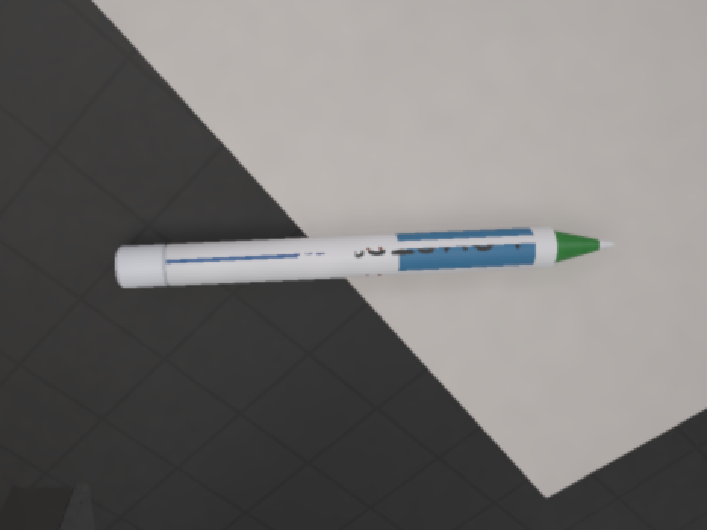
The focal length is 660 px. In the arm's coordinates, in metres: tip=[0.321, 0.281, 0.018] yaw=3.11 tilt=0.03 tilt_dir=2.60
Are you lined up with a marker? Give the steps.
Marker: at (348, 256)
Going straight down, the gripper lands at: (343, 277)
Error right in the picture ≈ 0.001 m
Error up in the picture ≈ 0.008 m
Picture right, in the arm's axes = (cos(yaw), sin(yaw)) = (cos(3.11), sin(3.11)) = (-1.000, 0.032)
Picture up, in the arm's axes = (-sin(yaw), cos(yaw)) = (-0.032, -1.000)
Move = error right × picture right + error up × picture up = 0.001 × (-1.000, 0.032) + 0.008 × (-0.032, -1.000) = (-0.001, -0.008) m
New position = tip + move = (0.321, 0.281) + (-0.001, -0.008) = (0.320, 0.273) m
Length of the move = √((-0.001)² + (-0.008)²) = 0.008 m
Lined up (within 0.02 m)? 0.008 < 0.02, so yes
